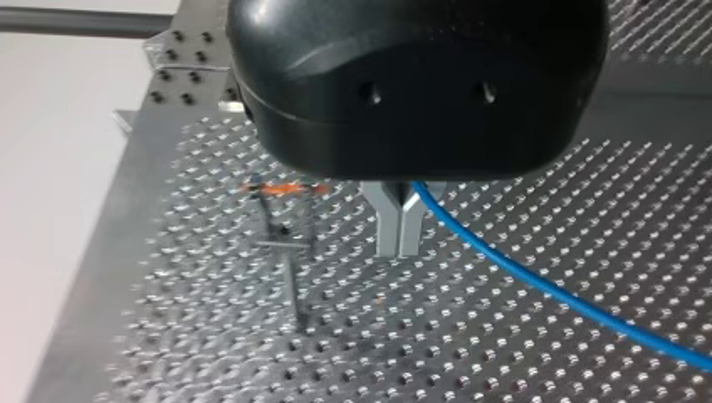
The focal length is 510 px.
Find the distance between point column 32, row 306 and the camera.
About 411 mm from the camera.
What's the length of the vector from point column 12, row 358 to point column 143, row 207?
Around 148 mm, point to point.
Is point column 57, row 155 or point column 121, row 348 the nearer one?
That's point column 121, row 348.
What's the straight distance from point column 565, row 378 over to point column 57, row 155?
Around 490 mm.
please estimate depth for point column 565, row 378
I'd estimate 362 mm.
